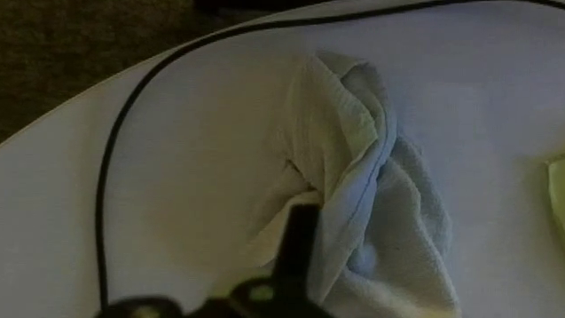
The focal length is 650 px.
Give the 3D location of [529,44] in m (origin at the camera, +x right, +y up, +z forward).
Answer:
(0.229, 0.106, 0.578)

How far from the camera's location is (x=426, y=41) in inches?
22.84

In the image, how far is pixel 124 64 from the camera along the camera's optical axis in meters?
1.31

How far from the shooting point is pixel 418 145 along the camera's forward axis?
0.58 meters

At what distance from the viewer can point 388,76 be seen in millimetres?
582

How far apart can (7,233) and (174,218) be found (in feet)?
0.44

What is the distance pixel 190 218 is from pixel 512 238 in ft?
0.95

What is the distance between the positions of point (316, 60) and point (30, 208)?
269 millimetres

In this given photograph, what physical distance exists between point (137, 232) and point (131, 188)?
0.123 feet

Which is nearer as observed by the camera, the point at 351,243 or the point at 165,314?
the point at 165,314

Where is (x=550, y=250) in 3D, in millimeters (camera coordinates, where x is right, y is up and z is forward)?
(246, -85, 576)

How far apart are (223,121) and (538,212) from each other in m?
0.30

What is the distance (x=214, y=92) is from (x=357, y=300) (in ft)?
0.73

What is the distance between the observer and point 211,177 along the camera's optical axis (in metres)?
0.58

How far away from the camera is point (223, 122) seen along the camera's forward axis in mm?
581

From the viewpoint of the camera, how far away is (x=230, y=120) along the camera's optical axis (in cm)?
58.1

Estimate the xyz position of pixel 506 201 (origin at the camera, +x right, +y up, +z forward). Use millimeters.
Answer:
(206, -39, 577)

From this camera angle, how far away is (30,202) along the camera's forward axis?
0.58 meters

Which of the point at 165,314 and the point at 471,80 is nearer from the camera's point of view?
the point at 165,314

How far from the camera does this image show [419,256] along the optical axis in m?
0.58
